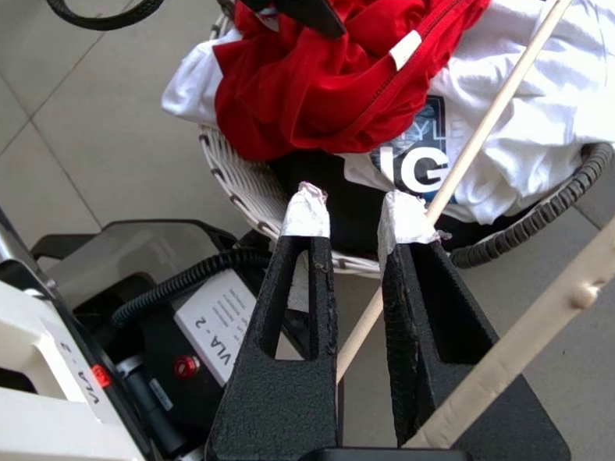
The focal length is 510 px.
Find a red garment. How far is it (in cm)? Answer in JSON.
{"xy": [314, 92], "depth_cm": 37.4}
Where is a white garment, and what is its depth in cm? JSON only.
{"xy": [602, 90], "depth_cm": 34.8}
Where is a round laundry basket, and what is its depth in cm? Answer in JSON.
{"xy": [248, 179], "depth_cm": 51.9}
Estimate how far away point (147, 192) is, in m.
0.939
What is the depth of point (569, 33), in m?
0.367
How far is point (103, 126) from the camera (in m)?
0.994
